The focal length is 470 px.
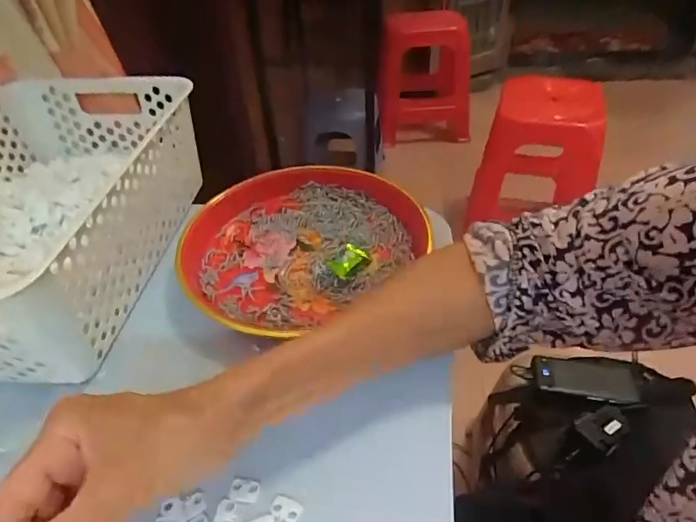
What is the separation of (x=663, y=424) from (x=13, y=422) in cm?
75.2

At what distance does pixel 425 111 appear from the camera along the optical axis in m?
2.39

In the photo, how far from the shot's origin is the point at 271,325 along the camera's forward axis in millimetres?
369

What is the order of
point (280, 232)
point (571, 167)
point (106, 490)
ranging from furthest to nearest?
point (571, 167) > point (280, 232) > point (106, 490)

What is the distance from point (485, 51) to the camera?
2.60 metres

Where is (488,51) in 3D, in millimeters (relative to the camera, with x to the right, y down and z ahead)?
(788, -1178, 2614)

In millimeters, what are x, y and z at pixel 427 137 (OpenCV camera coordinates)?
(425, -662, 2504)

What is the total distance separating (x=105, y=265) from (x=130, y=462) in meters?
0.18

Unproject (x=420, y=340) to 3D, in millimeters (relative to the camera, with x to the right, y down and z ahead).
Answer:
(45, 49, 290)

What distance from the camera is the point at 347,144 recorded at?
2213mm

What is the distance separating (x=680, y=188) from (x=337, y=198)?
314mm

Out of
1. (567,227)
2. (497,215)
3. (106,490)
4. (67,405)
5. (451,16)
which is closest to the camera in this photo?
(106,490)

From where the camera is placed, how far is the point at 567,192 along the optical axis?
1762 mm

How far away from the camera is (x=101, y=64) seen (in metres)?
0.49

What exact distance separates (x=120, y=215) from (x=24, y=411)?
15.3 cm

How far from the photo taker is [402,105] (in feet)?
7.39

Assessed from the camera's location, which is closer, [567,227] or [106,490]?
[106,490]

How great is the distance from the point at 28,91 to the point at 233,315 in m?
0.36

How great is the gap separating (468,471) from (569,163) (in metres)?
1.10

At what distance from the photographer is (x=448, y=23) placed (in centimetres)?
218.4

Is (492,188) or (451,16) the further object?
(451,16)

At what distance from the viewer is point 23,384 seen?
0.33m

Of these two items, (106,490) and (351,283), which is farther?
(351,283)
